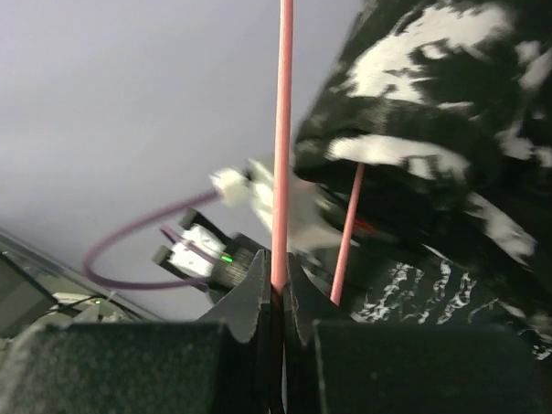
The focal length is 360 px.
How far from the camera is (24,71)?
0.660m

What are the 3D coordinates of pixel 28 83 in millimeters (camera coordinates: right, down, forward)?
(-459, -229, 668)

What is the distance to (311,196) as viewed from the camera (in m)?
0.205

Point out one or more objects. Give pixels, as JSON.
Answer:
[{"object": "pink hanger wire", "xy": [282, 126]}]

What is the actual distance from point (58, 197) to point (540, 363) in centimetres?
88.3

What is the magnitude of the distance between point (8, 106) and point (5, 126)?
0.038 metres

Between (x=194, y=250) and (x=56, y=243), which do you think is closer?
(x=194, y=250)

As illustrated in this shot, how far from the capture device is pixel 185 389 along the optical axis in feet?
0.098

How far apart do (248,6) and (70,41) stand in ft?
1.181

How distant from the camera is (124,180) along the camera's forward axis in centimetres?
77.3

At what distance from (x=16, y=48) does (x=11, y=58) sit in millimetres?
19

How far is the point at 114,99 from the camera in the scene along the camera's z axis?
2.385ft

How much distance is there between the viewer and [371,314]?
29.29 inches

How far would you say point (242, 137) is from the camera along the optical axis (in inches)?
33.40

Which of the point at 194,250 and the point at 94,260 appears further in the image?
the point at 94,260

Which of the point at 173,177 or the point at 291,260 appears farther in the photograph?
the point at 173,177

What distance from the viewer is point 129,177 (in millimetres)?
775

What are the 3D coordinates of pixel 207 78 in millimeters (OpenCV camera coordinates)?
(-148, -280, 783)
